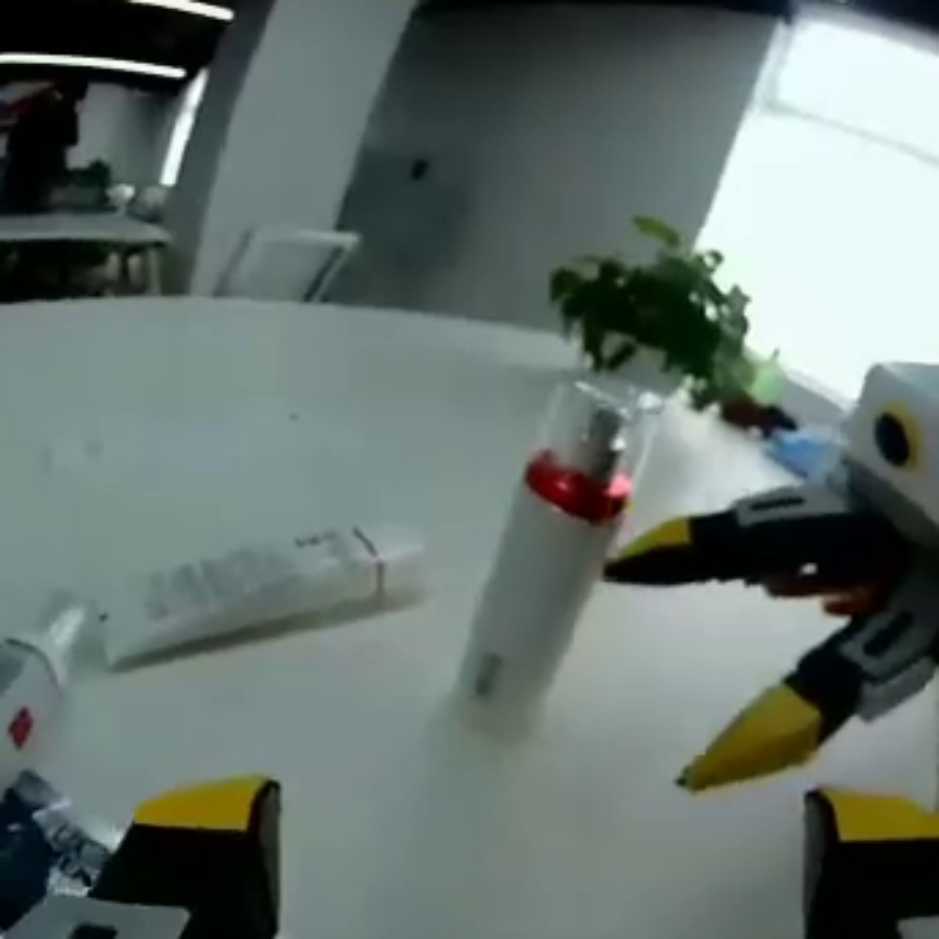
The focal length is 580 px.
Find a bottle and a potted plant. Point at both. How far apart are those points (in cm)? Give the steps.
Bottle: pixel (575, 487), depth ≈ 22.2 cm
Potted plant: pixel (668, 308), depth ≈ 88.4 cm
Gap across the image ≈ 39.5 cm
Depth gap = 88.4 − 22.2 = 66.2 cm
Straight-line distance = √(gap across the image² + depth gap²) = √(39.5² + 66.2²) = 77.1 cm
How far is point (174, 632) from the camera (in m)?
0.24
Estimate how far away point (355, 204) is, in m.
3.21
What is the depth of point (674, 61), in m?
2.07
